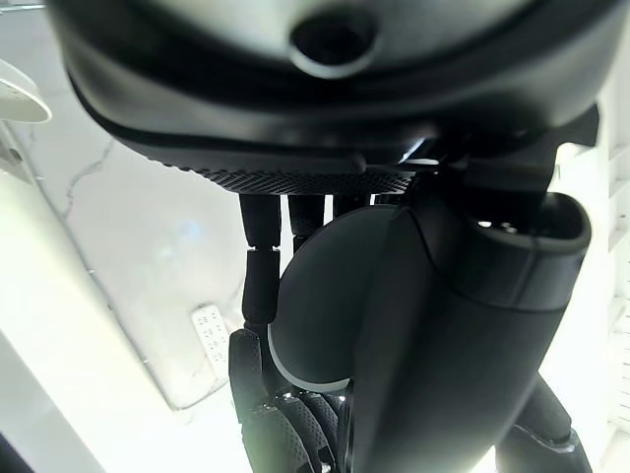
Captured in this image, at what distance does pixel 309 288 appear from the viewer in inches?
5.04

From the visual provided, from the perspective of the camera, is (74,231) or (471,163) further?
(74,231)

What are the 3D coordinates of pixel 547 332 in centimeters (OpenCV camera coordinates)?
(4.4, 1.7, 6.0)

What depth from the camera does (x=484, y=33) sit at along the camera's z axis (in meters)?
0.044

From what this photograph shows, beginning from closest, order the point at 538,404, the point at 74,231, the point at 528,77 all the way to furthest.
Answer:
the point at 528,77
the point at 538,404
the point at 74,231

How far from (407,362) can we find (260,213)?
0.091 metres

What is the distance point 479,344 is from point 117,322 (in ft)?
2.632

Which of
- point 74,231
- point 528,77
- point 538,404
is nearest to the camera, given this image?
point 528,77

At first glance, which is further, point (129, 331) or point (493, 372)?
point (129, 331)

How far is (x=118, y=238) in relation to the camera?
2.231 feet

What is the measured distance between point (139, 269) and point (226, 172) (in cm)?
76.1

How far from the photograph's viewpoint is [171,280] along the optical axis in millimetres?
750

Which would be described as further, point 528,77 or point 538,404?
point 538,404

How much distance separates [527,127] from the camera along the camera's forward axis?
5.4 centimetres

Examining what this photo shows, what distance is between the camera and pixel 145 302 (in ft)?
2.364

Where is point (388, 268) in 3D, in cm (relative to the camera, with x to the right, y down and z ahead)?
(1.4, 0.5, 7.3)

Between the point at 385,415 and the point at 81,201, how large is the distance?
0.787 metres

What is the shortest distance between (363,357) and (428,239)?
42 millimetres

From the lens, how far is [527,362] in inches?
2.51

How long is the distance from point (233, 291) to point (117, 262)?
0.280m

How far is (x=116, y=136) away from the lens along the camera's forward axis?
0.061 meters

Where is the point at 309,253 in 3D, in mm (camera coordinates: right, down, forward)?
(-8, 2, 126)

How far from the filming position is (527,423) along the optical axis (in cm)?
10.5
